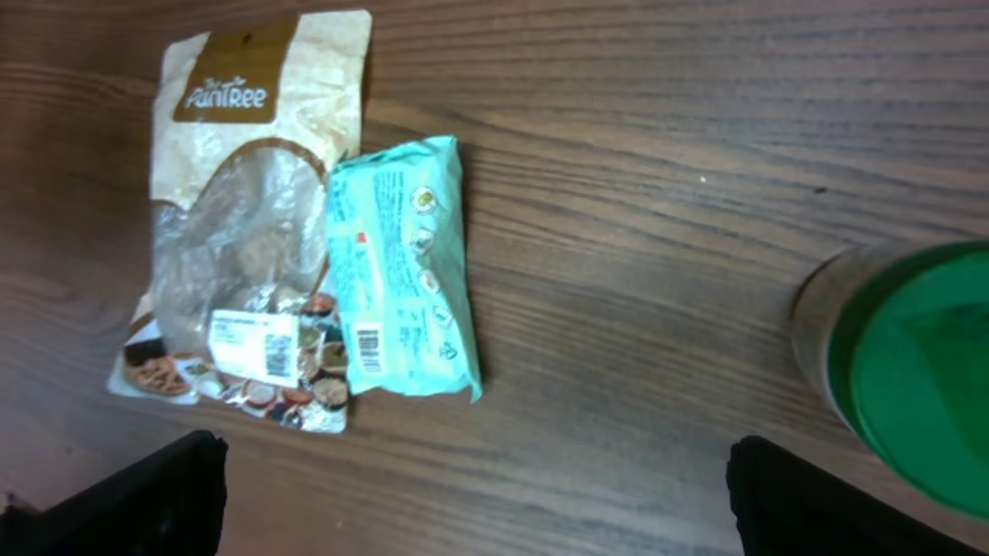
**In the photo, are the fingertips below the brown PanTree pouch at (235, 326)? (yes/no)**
Yes.

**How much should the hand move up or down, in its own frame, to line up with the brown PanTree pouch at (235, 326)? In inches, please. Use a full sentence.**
The gripper's vertical error to the brown PanTree pouch at (235, 326), expressed in its own frame, is 2.6 inches down.

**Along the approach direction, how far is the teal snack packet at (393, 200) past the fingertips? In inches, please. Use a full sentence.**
The approach depth from the fingertips to the teal snack packet at (393, 200) is about 5.9 inches.

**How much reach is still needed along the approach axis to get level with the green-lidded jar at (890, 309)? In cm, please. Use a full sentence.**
Only counting the approach direction, the green-lidded jar at (890, 309) is forward of the fingertip plane by 3.5 centimetres.

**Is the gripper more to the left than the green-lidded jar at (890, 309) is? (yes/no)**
Yes.

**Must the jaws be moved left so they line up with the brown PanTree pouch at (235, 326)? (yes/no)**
Yes.

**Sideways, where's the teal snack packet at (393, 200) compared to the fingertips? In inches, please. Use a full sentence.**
The side-to-side move that centers the gripper on the teal snack packet at (393, 200) is 1.8 inches to the left.

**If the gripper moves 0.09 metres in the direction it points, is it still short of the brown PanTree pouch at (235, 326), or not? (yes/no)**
Yes.

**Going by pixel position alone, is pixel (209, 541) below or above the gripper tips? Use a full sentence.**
Pixel (209, 541) appears below the gripper tips in the image.

